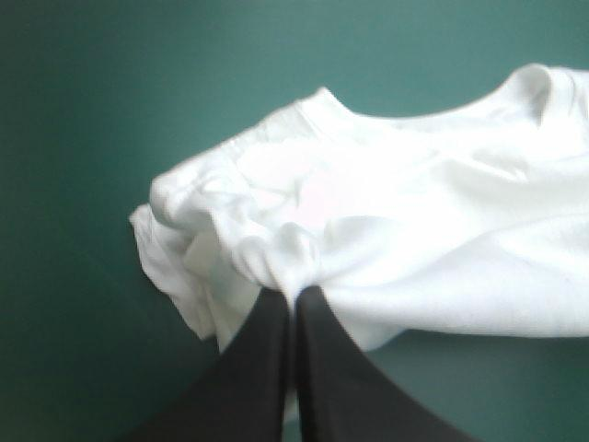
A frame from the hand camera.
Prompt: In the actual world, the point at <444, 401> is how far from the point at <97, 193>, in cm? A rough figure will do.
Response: 22

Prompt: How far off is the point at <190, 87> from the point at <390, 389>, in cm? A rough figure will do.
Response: 25

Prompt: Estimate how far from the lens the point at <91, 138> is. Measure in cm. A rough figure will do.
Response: 27

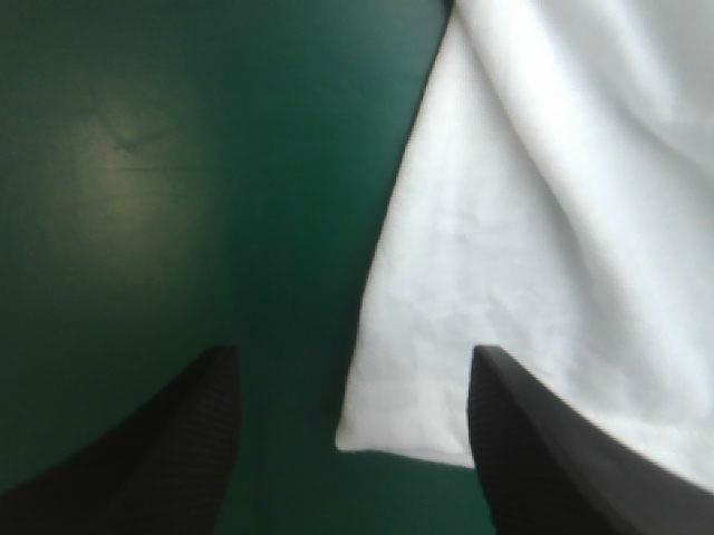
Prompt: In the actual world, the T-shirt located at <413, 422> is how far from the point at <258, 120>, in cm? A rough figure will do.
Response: 9

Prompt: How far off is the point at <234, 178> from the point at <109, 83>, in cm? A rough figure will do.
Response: 4

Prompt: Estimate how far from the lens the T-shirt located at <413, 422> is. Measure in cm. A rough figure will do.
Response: 16

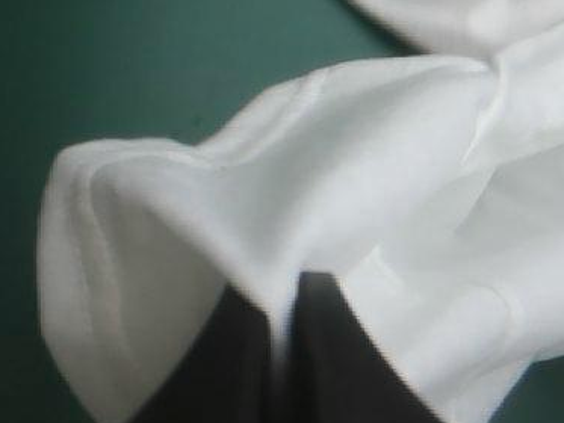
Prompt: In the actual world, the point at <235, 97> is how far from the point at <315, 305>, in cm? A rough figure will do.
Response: 28

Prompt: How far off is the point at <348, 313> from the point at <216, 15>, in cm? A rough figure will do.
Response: 30

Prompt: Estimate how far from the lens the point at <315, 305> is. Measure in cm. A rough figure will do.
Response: 10

